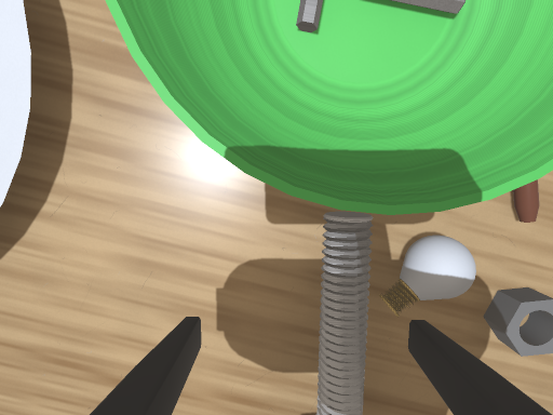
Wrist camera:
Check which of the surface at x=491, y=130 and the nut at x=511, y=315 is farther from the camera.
the nut at x=511, y=315
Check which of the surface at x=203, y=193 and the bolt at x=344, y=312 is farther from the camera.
the surface at x=203, y=193
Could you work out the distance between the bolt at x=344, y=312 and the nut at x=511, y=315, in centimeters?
approx. 8.0 centimeters
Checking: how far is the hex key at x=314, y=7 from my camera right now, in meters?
approx. 0.111 meters
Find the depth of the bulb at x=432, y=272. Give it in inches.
approx. 4.4 inches
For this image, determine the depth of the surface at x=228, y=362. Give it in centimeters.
approx. 14.2 centimeters
